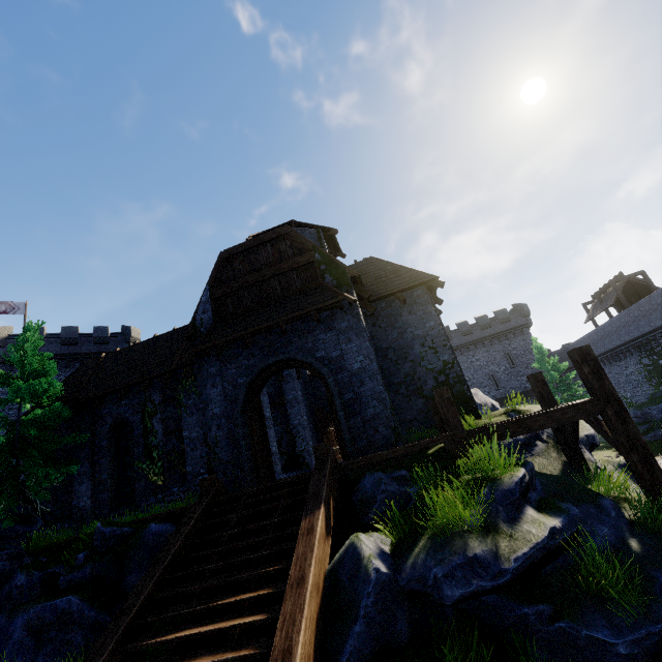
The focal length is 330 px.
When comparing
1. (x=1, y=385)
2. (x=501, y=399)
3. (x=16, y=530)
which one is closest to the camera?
(x=16, y=530)

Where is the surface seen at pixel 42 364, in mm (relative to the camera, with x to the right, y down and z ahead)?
(-12749, 1488, 14648)

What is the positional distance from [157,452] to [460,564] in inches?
557

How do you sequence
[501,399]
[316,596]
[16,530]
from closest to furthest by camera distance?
[316,596] → [16,530] → [501,399]

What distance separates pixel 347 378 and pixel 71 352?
109ft

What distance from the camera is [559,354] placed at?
43312 mm

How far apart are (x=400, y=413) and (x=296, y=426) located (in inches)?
318

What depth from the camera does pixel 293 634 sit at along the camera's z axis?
3.95 m

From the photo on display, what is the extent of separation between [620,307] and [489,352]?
14104 millimetres

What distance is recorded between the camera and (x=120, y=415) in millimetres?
16016

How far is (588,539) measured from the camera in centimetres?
519

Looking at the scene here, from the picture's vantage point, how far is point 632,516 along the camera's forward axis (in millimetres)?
5785

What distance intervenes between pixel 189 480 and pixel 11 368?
2740 centimetres

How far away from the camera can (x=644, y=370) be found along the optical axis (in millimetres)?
31375

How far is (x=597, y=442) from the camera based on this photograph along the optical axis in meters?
10.4

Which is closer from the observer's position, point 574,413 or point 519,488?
point 519,488

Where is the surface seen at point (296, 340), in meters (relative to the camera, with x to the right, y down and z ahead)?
(-1.21, 0.34, 11.57)

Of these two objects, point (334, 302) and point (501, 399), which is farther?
point (501, 399)

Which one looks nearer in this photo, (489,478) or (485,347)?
(489,478)

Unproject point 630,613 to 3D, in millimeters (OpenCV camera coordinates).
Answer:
(3714, 3509, 4105)

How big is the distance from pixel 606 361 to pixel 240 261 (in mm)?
41706

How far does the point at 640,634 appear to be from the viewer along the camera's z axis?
3.87 m

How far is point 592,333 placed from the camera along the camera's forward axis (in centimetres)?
3653
